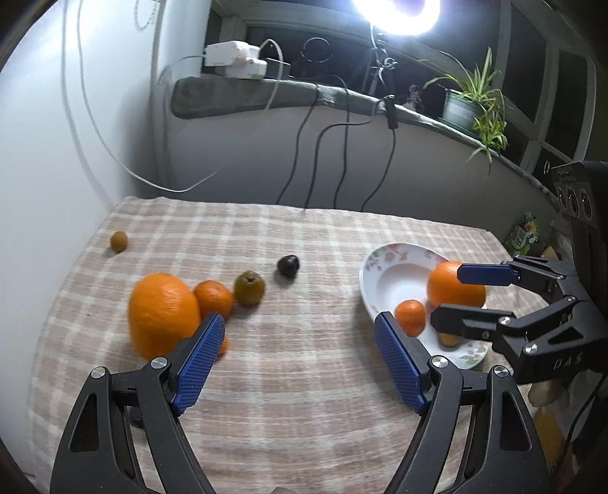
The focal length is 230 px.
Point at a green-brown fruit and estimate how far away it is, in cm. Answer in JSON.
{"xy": [249, 288], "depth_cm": 21.2}
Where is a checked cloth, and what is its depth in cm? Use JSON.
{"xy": [304, 399], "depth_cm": 15.9}
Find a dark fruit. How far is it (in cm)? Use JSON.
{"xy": [288, 265], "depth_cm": 25.0}
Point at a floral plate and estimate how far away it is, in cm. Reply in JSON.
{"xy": [371, 281], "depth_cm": 23.6}
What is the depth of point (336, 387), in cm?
17.0
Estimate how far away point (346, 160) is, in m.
0.47
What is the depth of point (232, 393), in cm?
15.3
